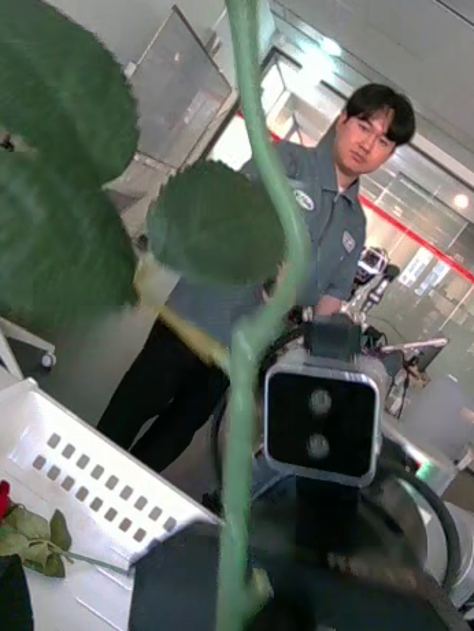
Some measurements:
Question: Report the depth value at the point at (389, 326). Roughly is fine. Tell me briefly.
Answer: Estimated at 17 feet.

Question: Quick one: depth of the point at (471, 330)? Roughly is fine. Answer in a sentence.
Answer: It's about 17 feet away.

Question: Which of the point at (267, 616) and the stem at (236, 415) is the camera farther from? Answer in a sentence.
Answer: The point at (267, 616) is deeper.

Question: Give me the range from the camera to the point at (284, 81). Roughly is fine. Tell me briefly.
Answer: Approximately 18 feet.

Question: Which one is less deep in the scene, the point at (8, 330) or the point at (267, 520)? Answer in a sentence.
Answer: The point at (267, 520) is in front.

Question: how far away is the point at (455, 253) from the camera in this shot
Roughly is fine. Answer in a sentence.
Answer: I'd say 17 feet.

